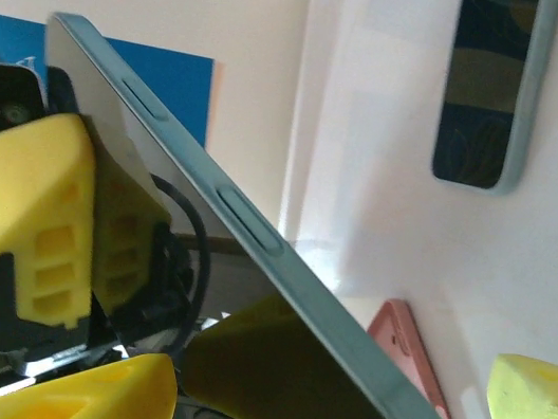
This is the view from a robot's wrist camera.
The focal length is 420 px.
Q1. Which side of the frame should the arm head for if it wants to avoid the pink case near (393, 329): right or left?
A1. Left.

Q2. For someone facing the lens head-on, which arm, left or right, could reach the light blue case near (378, 379) without crossing their body?
A2. Left.

Q3. With the least rotation, the arm should get the phone near (508, 15) off the edge of the image. Should the camera yaw left or right?
A3. Left.

